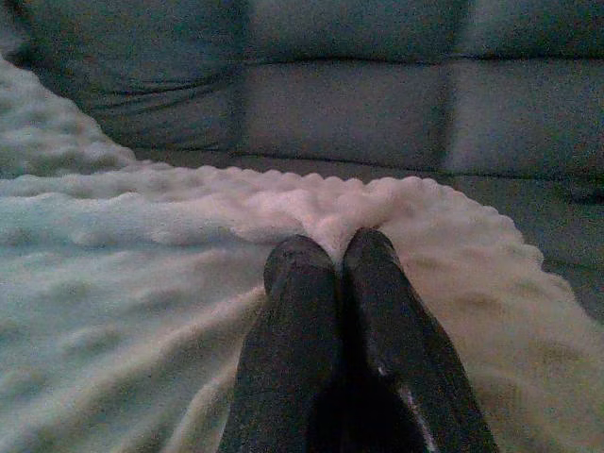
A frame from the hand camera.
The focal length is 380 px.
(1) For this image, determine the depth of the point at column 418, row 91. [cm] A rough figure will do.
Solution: 88 centimeters
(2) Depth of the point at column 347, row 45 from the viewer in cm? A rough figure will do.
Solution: 87 centimeters
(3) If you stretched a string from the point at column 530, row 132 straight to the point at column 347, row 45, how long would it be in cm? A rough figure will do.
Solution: 46 centimeters
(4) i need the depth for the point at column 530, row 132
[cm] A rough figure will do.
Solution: 86 centimeters
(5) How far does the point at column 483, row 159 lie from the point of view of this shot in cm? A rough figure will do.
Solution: 88 centimeters
